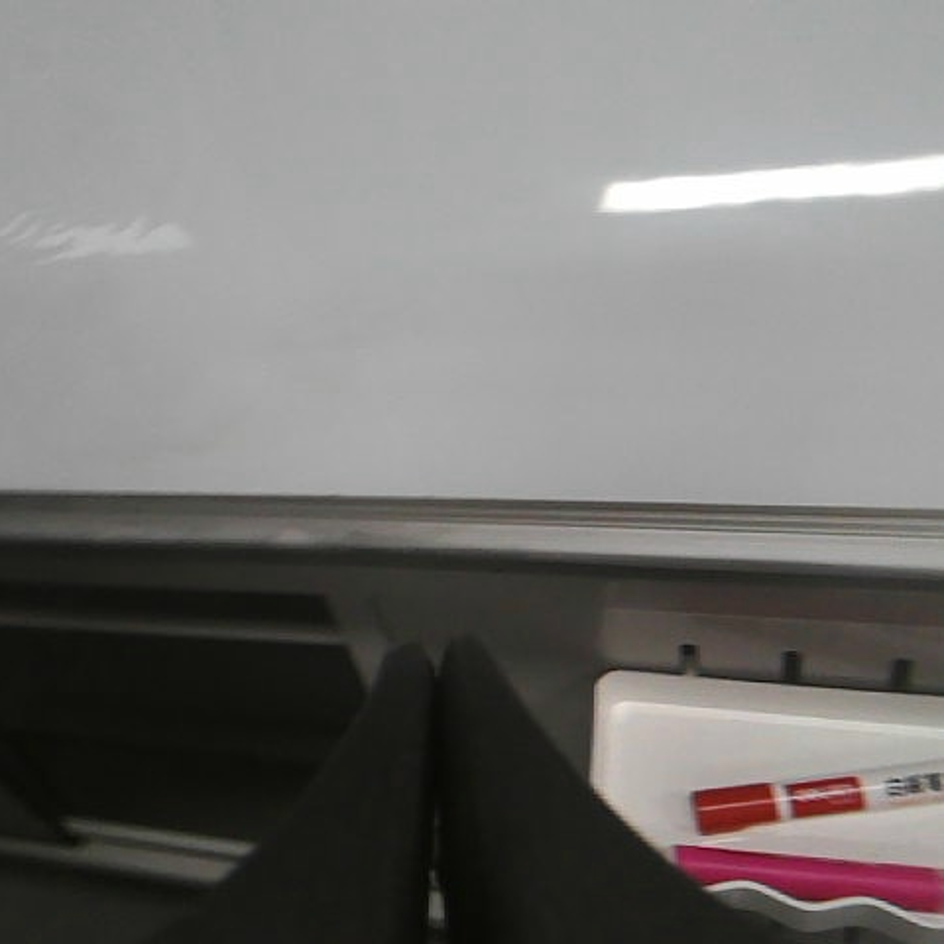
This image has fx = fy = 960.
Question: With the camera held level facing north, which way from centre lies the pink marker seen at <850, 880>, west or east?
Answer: East.

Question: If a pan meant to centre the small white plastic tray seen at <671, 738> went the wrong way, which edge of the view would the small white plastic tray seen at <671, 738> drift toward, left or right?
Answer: Right.

